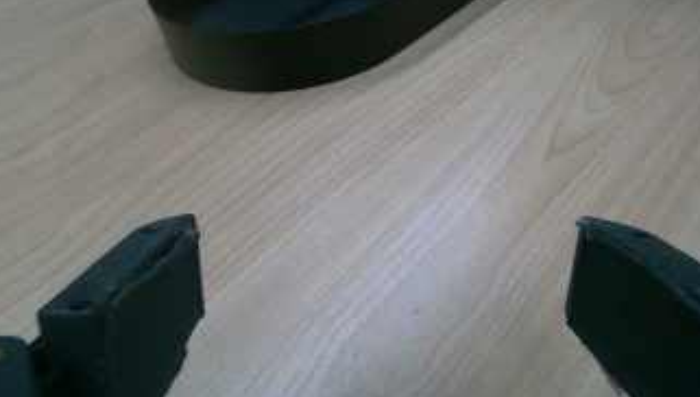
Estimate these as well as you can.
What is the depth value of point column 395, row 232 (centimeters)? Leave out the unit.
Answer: 16.4
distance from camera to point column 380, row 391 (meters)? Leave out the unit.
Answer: 0.127
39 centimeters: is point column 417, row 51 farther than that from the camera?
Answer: nope
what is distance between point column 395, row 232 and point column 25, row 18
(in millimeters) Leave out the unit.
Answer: 327
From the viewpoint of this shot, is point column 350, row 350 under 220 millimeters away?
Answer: yep
